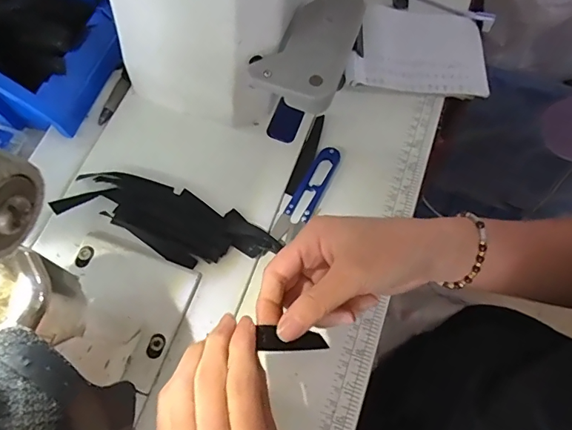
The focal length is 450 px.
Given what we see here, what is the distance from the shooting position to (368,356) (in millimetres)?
359

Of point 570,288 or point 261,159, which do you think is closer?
point 570,288

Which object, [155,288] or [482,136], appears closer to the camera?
[155,288]

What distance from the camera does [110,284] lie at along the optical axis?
0.362m

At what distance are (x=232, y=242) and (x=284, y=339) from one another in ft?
0.453

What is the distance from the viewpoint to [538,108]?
673 millimetres

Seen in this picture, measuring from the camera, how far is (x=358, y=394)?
0.348 meters

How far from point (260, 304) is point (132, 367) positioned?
134 millimetres

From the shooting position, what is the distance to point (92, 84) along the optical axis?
17.17 inches

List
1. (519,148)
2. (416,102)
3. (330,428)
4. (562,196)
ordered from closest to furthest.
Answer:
(330,428) < (416,102) < (519,148) < (562,196)

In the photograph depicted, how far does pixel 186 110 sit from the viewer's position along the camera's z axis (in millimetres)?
429

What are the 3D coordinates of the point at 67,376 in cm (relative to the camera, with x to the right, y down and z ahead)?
(-9.5, 7.0, 19.7)

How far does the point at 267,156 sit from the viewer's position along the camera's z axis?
1.440 ft

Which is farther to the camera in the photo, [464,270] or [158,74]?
[158,74]

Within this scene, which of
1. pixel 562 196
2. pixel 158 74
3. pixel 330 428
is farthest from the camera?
pixel 562 196

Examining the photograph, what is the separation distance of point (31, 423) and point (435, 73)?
443 millimetres

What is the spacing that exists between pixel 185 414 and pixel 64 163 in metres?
0.275

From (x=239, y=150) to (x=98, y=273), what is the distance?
16.8 centimetres

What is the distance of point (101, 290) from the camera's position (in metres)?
0.359

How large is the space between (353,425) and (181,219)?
21.3 centimetres

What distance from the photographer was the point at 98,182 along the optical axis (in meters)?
0.392

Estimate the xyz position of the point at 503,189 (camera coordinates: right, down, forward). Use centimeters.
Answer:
(40.8, -4.8, 84.8)

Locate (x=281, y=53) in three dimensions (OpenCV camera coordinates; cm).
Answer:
(-0.3, -13.1, 36.6)
